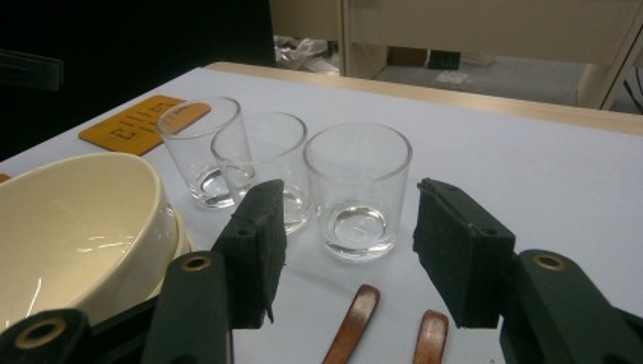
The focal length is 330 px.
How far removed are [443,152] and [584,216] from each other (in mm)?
135

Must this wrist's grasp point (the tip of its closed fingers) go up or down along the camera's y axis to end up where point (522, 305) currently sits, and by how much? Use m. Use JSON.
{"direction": "down", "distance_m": 0.017}

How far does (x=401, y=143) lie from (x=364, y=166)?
0.042 meters

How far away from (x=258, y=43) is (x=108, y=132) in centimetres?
118.6

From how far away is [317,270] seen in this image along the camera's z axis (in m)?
0.252

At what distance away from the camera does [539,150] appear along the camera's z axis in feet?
1.120

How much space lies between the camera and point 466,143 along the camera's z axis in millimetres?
364

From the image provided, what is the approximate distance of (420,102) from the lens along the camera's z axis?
0.445 metres

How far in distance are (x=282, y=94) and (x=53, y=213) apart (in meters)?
0.363

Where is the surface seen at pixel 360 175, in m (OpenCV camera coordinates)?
(0.031, -0.006, 0.270)

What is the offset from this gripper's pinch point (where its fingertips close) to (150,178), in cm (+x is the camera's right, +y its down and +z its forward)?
(-9.8, -0.9, 5.9)

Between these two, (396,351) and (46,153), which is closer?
(396,351)

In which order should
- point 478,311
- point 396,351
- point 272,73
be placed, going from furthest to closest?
point 272,73 > point 396,351 > point 478,311

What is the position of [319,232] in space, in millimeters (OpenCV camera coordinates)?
(-2, 43, 282)

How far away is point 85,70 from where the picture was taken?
2.986 feet

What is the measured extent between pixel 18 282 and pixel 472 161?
367 millimetres

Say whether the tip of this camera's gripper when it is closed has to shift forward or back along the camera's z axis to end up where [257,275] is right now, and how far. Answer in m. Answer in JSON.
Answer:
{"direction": "back", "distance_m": 0.037}

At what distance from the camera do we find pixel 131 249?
0.421ft

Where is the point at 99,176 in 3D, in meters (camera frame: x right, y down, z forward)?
(-0.130, -0.003, 0.192)

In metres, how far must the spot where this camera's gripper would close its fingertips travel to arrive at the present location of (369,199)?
0.096

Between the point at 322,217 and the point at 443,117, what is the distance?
0.829 ft

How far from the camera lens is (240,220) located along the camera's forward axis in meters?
0.081

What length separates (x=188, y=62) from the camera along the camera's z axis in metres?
1.209

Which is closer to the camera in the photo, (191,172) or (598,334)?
(598,334)

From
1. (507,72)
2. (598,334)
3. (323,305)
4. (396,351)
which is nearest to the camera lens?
(598,334)

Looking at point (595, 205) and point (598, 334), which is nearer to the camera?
point (598, 334)

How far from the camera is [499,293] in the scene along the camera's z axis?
71 millimetres
